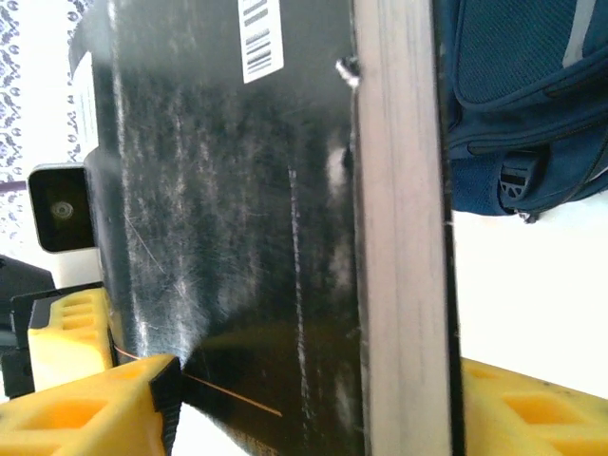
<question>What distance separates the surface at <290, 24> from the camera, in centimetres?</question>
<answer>6.2</answer>
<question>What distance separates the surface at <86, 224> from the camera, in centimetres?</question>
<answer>19.3</answer>
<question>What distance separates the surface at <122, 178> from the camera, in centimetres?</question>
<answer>11.8</answer>
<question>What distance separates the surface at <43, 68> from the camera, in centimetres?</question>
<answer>55.5</answer>
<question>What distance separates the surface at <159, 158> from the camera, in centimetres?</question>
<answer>10.2</answer>
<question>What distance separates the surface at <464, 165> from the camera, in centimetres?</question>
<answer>32.4</answer>
